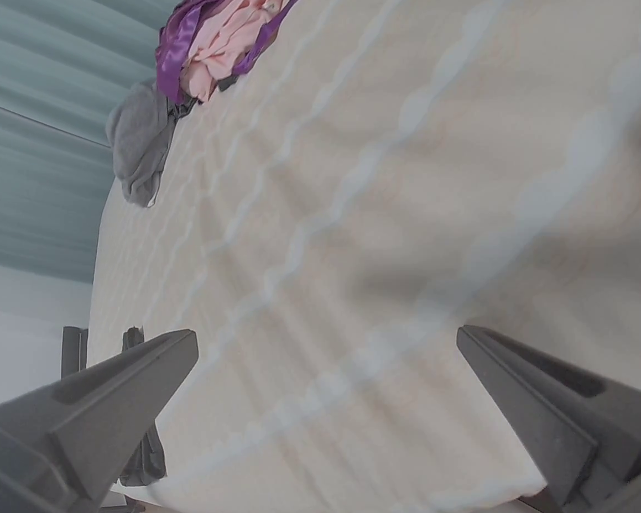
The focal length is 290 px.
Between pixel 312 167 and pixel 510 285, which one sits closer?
pixel 510 285

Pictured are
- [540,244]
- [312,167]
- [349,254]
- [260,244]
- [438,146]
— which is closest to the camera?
[540,244]

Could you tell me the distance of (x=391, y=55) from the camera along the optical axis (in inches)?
5.43

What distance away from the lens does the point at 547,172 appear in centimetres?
8.2

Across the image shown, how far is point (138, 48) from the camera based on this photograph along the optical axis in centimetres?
107.7

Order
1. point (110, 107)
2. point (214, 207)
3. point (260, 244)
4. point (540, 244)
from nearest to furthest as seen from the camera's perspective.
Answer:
point (540, 244), point (260, 244), point (214, 207), point (110, 107)

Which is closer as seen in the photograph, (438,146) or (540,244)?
(540,244)

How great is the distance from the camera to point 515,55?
0.287 ft

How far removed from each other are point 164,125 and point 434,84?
526 millimetres

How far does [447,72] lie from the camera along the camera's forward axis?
113mm

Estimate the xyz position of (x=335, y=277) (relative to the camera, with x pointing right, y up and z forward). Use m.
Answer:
(0.008, -0.011, 0.151)

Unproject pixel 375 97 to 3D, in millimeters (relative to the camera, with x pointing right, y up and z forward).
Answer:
(32, 90, 145)

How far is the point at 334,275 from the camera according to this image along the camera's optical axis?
6.01 inches

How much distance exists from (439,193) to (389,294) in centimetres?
4.9

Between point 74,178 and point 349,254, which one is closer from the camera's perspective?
point 349,254

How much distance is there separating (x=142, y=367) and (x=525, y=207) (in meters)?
0.13

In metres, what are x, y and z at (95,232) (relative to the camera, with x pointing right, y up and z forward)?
(-1.805, 0.110, 1.951)

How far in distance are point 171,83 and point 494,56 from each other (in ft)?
1.41

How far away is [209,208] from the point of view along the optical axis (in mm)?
280

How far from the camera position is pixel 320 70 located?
0.605 ft

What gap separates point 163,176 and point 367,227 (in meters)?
0.47

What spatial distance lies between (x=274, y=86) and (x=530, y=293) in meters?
0.25

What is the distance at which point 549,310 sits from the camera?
8.2cm
